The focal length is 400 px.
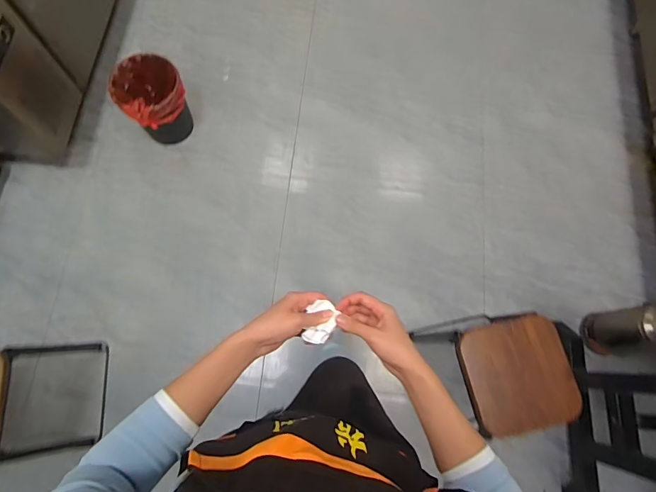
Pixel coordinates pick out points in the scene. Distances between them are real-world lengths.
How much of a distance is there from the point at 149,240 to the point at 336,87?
1.016 metres

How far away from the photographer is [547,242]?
5.363 feet

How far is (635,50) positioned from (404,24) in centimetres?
100.7

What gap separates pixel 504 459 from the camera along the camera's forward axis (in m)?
1.367

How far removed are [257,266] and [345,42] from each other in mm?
1131

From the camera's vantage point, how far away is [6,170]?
1.559 m

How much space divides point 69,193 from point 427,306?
4.871ft

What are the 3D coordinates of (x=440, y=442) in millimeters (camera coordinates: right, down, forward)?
(132, 229, 468)

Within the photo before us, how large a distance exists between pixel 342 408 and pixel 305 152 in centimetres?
113.7

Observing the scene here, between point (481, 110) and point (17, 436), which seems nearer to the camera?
point (17, 436)

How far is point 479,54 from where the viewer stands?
1848mm

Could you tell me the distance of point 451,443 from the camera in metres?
0.462

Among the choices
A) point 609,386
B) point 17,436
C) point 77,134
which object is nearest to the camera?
point 609,386

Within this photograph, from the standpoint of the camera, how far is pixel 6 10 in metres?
1.099

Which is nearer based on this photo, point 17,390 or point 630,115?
point 17,390

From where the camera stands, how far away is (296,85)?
1.727 m

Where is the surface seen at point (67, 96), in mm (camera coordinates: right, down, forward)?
(-899, -514, 1379)

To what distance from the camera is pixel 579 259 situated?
5.099 ft

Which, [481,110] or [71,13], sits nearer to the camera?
[71,13]

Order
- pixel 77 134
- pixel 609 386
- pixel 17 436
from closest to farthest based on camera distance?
pixel 609 386 → pixel 17 436 → pixel 77 134

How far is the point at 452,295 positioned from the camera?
60.29 inches

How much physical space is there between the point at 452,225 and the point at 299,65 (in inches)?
37.94

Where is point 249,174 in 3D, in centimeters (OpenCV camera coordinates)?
(-31.1, -28.4, 159.7)
